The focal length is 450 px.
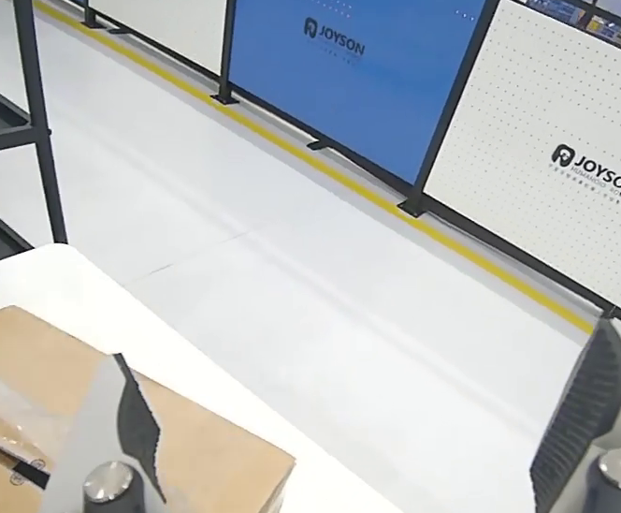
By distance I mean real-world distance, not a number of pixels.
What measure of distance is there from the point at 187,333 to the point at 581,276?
66.14 inches

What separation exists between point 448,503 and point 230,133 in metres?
2.000

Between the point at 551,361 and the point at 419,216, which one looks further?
the point at 419,216

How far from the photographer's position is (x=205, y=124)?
246.3 cm

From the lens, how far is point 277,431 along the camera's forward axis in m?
0.567

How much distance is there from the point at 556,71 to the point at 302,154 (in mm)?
1247

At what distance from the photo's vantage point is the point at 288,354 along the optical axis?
1.372 meters

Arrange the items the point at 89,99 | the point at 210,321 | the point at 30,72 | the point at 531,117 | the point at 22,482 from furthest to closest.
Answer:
the point at 89,99
the point at 531,117
the point at 210,321
the point at 30,72
the point at 22,482

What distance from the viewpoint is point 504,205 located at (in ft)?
6.676

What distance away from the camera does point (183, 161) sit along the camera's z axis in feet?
7.024

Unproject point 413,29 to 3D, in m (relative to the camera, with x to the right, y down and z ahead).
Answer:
(0.442, -0.991, 2.070)

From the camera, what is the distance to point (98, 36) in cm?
323.3

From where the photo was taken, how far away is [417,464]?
1.149 m

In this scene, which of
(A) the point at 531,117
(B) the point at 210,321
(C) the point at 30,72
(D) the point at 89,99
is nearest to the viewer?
(C) the point at 30,72

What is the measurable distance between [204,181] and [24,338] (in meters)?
1.670

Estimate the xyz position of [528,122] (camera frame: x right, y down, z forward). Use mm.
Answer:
(912, -559, 1886)

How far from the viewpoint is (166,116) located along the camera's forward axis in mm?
2456

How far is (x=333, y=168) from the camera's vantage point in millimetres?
2393

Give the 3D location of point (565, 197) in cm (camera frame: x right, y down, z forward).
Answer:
(109.0, -24.6, 187.7)

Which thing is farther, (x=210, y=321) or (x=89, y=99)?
(x=89, y=99)

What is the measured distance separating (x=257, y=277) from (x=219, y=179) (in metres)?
0.645

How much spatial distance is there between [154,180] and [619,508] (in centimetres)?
206.1

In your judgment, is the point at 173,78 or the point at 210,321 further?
the point at 173,78
